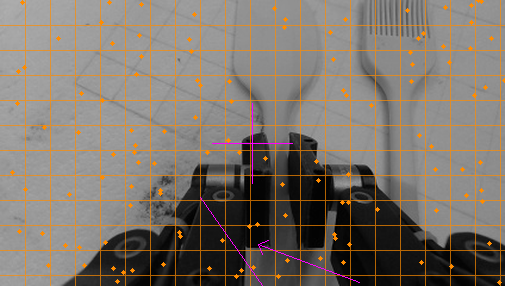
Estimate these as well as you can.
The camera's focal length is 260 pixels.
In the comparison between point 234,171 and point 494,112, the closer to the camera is point 234,171.
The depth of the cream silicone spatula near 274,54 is one hundred ten millimetres.
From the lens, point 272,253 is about eighty-eight millimetres away.
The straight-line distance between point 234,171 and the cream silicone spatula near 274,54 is fifty-nine millimetres.
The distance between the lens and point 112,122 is one hundred twenty-three millimetres.
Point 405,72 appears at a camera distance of one hundred seventeen millimetres.
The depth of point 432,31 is one hundred twenty-two millimetres.
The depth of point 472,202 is one hundred five millimetres.
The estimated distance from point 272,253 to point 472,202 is eighty-six millimetres.
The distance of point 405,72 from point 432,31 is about twenty-seven millimetres.
